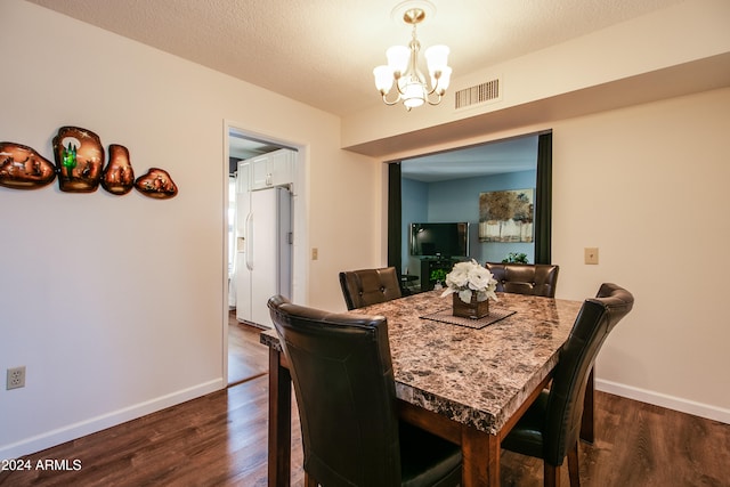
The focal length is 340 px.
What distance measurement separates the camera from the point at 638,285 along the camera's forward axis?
244cm

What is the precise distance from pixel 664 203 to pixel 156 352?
360 centimetres

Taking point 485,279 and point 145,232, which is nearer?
point 485,279

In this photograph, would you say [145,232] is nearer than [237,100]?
Yes

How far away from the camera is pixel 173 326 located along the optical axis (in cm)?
238

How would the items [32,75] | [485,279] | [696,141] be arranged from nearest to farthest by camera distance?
[485,279] → [32,75] → [696,141]

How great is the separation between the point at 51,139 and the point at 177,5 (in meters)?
1.03

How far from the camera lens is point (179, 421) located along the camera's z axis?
2.15 metres

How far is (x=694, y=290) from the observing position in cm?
225

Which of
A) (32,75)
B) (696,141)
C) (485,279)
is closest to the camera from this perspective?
(485,279)

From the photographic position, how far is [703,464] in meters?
1.72

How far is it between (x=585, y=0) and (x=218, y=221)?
8.80 feet

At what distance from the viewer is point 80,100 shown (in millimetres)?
1999

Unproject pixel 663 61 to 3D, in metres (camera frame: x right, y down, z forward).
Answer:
(1.67, -1.02, 1.90)

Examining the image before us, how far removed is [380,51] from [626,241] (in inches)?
87.0

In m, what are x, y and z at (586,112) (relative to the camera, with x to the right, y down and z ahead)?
(1.67, -0.99, 2.56)

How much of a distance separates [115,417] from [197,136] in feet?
6.36

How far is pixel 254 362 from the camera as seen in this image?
3.17 meters

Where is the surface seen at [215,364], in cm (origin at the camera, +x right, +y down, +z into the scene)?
(-115, 92, 259)

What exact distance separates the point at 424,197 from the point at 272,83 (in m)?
4.96

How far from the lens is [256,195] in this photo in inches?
171

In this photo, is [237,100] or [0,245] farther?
[237,100]

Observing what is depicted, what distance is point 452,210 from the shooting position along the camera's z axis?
6.91 meters
